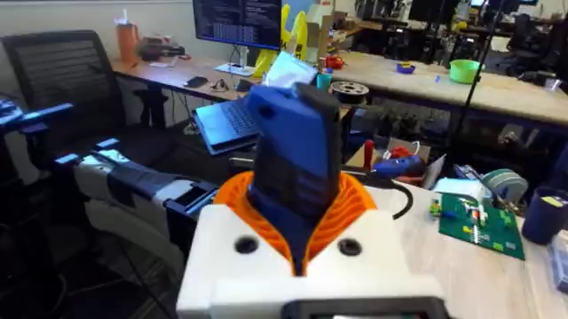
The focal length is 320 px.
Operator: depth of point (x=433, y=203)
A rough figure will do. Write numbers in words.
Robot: Seventy-five centimetres.
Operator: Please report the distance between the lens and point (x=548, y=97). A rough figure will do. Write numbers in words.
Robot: Two hundred eight centimetres.
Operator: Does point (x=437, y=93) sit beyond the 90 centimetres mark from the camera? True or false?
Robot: True.
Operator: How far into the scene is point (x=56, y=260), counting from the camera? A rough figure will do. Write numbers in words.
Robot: One hundred sixty-two centimetres.
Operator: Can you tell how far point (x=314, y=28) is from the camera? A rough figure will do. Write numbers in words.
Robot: Two hundred twenty-eight centimetres.
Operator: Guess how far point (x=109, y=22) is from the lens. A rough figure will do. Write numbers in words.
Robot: Two hundred fifteen centimetres.
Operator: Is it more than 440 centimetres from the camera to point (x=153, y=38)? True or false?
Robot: False.
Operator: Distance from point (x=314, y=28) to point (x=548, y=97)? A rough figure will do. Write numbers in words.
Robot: One hundred fifty-nine centimetres.
